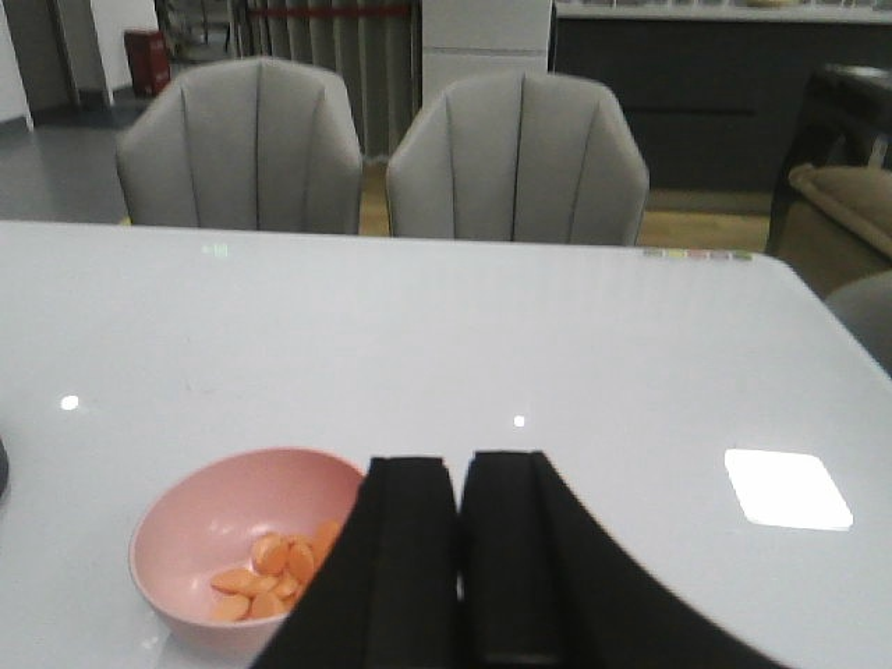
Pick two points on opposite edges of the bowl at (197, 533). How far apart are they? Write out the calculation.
Physical size ≈ 13.0 cm
Edges: (172, 632), (287, 448)
Size in pixels = √((287 - 172)² + (632 - 448)²) = 217 px
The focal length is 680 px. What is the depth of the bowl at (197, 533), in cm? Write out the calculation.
Depth = focal length × physical size / size in pixels = 680 × 13.0 / 217 = 40.7 cm
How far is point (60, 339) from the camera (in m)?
0.678
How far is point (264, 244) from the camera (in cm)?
90.8
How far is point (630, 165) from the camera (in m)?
1.213
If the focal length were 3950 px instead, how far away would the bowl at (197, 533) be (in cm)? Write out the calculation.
Depth = focal length × physical size / size in pixels = 3950 × 13.0 / 217 = 236.6 cm
